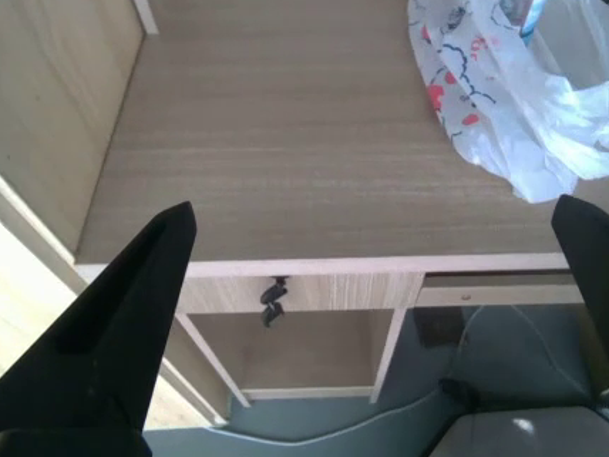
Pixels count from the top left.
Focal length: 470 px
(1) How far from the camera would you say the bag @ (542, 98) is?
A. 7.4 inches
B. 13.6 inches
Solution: B
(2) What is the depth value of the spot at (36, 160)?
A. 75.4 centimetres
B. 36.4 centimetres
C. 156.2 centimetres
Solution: B
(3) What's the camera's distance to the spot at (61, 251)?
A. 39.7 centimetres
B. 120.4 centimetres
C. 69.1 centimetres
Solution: A
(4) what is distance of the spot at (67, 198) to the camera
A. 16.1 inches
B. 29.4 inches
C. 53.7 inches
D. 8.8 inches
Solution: A
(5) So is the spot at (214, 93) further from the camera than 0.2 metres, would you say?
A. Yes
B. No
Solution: A
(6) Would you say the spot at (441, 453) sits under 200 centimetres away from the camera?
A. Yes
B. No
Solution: A
